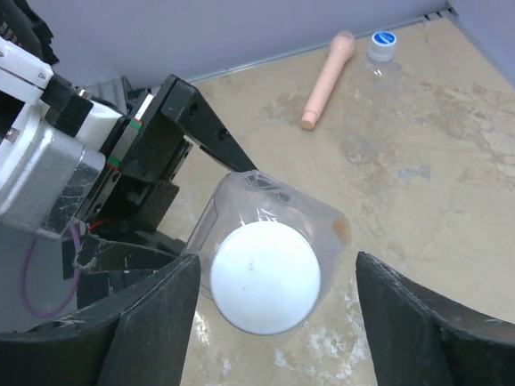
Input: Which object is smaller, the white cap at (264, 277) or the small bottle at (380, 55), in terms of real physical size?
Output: the white cap
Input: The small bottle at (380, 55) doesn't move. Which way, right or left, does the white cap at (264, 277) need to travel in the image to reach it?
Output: right
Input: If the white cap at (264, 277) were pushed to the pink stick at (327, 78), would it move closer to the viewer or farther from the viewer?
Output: farther
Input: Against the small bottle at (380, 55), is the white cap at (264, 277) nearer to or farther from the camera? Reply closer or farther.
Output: closer
